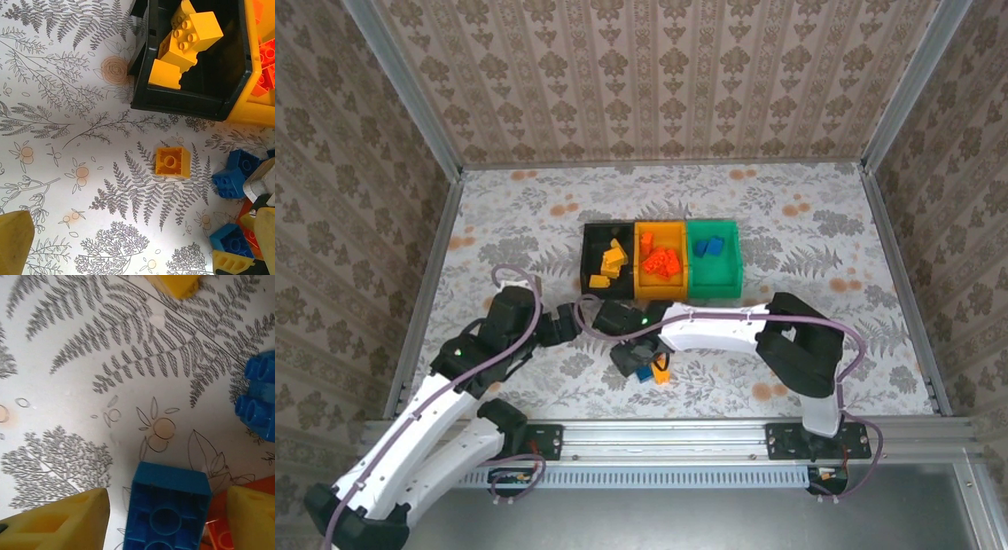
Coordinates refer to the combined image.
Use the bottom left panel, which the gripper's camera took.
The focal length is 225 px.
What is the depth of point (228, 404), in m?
0.10
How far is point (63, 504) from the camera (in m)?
0.07
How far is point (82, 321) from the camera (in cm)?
9.9
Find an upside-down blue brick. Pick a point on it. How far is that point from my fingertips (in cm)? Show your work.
Where the fingertips would meet: at (168, 497), depth: about 9.3 cm
Upside-down blue brick: at (167, 501), depth: about 9.1 cm
Forward = object depth - fingertip depth = 9.1 - 9.3 = -0.2 cm
Right of the fingertips: about 0.0 cm
Down from the fingertips: about 0.1 cm
Distance = sqrt(forward^2 + right^2 + down^2) = sqrt((-0.2)^2 + 0.0^2 + 0.1^2) = 0.2 cm
